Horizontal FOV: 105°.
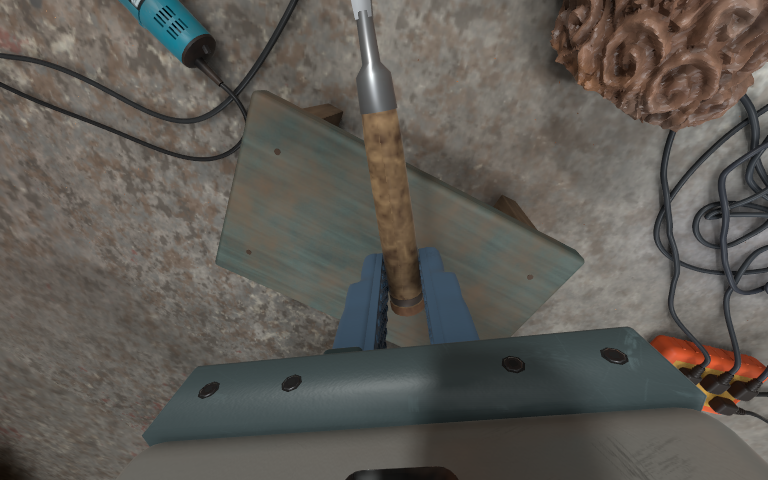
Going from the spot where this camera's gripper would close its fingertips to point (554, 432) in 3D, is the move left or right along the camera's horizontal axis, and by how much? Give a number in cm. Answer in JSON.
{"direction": "right", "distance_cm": 1.8}

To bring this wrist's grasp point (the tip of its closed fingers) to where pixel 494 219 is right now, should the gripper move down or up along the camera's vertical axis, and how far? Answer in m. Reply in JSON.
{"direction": "up", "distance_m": 0.033}

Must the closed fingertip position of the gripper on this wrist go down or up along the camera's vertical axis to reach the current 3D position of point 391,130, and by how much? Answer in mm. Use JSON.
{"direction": "up", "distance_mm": 58}

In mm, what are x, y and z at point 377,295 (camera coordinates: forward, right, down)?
(122, -3, 23)

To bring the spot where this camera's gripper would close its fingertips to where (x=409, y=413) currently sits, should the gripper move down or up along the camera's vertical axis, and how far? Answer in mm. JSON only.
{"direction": "down", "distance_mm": 19}

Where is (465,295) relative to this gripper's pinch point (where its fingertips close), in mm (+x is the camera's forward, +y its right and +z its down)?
(153, 76, 45)

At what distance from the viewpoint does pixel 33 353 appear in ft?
2.47

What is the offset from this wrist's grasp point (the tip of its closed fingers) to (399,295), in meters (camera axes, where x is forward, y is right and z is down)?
(-0.009, -0.002, 0.014)

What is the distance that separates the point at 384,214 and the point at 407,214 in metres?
0.01

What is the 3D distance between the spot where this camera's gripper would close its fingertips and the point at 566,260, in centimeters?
20.3

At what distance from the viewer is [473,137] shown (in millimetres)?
392

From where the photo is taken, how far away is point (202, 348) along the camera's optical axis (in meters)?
0.66

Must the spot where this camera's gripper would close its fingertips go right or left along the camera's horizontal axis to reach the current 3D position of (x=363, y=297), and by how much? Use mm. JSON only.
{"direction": "left", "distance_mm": 19}

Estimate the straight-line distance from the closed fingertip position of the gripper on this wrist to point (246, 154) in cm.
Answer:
19.9

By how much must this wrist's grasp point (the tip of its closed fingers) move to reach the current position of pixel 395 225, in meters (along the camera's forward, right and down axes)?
(-0.028, -0.005, -0.021)

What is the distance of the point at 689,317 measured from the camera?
47.6 cm

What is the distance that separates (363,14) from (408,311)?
0.13m

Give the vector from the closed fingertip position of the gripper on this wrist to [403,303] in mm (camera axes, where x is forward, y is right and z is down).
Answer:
(-8, 0, 19)

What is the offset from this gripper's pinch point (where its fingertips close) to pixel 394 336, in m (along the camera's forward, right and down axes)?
(0.193, 0.002, 0.101)
